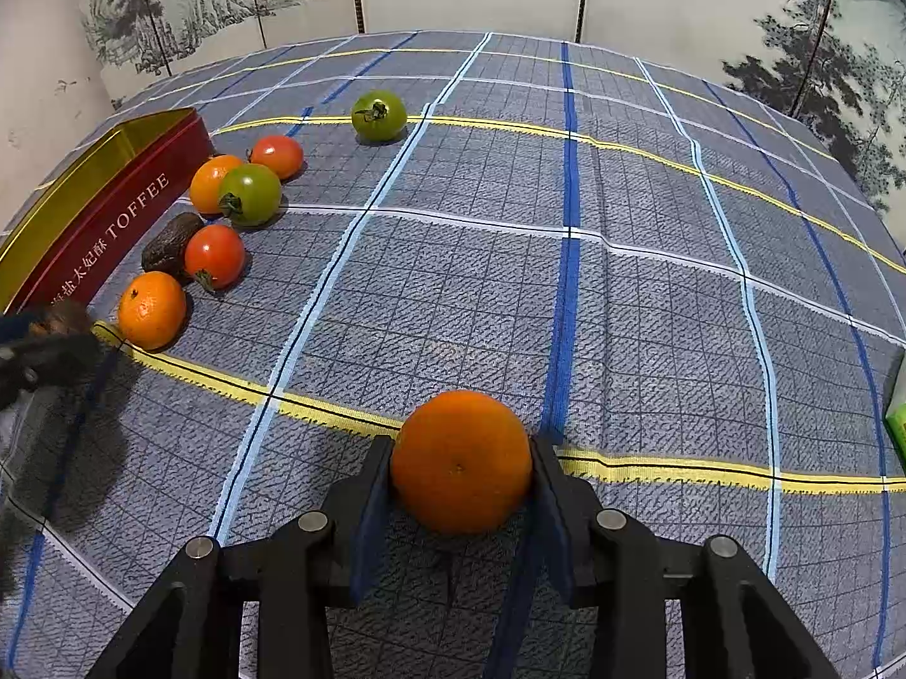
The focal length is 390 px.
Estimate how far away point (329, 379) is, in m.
0.14
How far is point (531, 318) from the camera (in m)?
0.16
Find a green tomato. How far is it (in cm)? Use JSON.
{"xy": [378, 114], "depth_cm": 21.1}
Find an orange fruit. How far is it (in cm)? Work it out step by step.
Pixel: (459, 458)
Endpoints: (391, 462), (531, 462)
Apparent size = 531 − 391 = 140 px
Physical size ≈ 3.7 cm
Distance = focal length × physical size ÷ apparent size = 390 × 3.7 ÷ 140 = 10.3 cm
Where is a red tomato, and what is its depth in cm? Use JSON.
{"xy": [215, 254], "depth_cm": 15.2}
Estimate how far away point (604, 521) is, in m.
0.07
